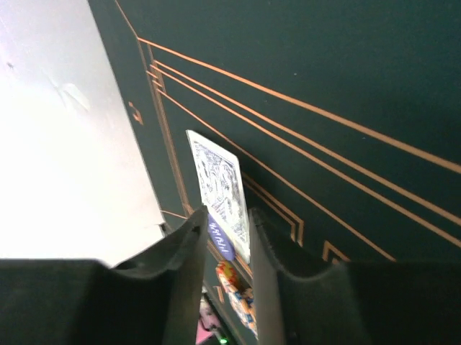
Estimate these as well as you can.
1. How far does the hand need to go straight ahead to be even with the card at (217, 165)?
Something like 36 mm.
